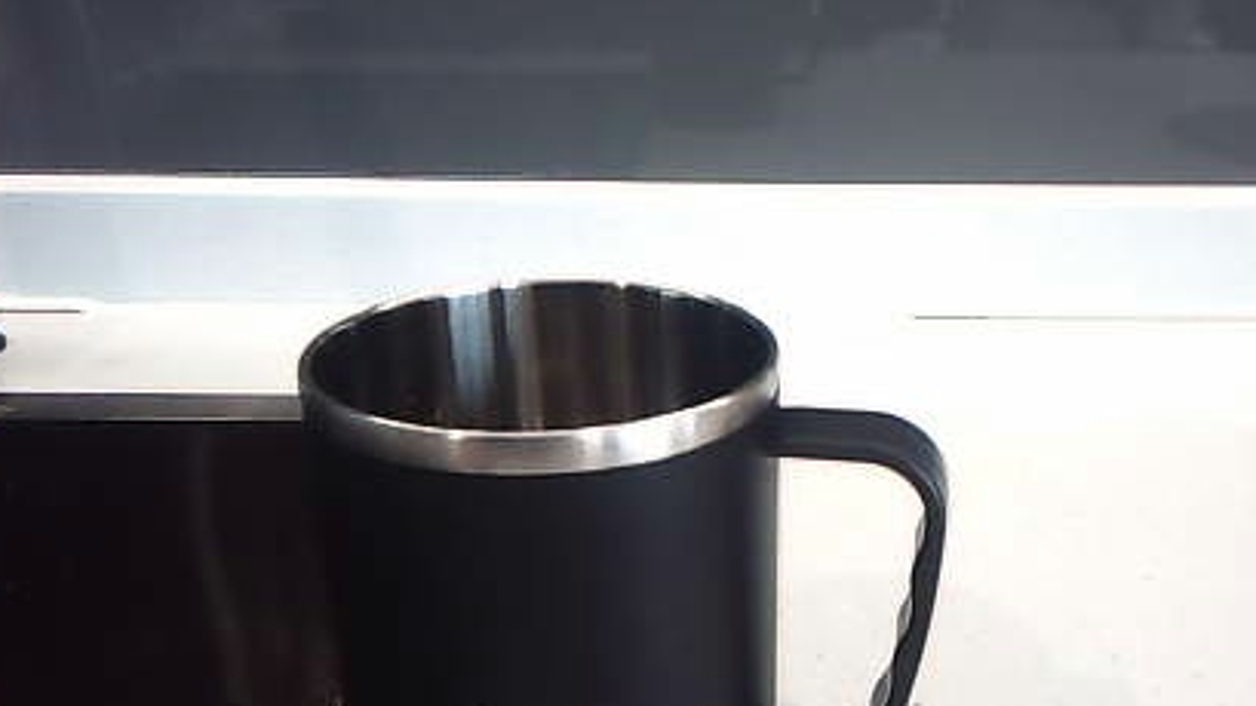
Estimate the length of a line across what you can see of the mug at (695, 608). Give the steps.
Physical size ≈ 10.7 cm
Endpoints: (338, 658), (940, 574)
Size in pixels = √((940 − 338)² + (658 − 574)²) = 608 px
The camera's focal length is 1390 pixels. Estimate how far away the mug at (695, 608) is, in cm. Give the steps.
Depth = focal length × physical size / size in pixels = 1390 × 10.7 / 608 = 24.5 cm
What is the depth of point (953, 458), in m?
0.481
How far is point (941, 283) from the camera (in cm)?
61.9
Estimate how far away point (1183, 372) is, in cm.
56.7
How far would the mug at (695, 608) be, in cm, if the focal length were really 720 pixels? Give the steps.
Depth = focal length × physical size / size in pixels = 720 × 10.7 / 608 = 12.7 cm
